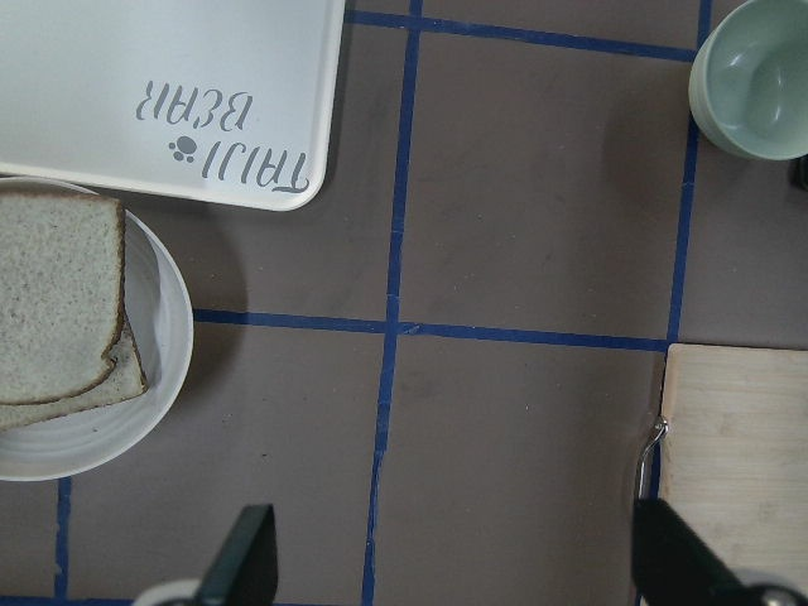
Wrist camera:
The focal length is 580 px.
how much sideways and how much vertical for the gripper to target the bread located at <59, 239>
(A) 23.6 centimeters left, 7.9 centimeters up
(B) 23.6 centimeters right, 7.9 centimeters up
(C) 23.6 centimeters left, 7.9 centimeters down
(D) 23.6 centimeters right, 7.9 centimeters down
Answer:
A
Along the gripper's forward direction, how far do the fingertips have left to the bread located at <59, 239>?
(A) 83.6 centimeters
(B) 43.3 centimeters
(C) 11.6 centimeters
(D) 22.4 centimeters
Answer:
D
How far ahead of your fingertips is the plate located at <63, 447>, counting only the way the gripper faces?
(A) 26.8 centimeters
(B) 12.7 centimeters
(C) 56.5 centimeters
Answer:
A
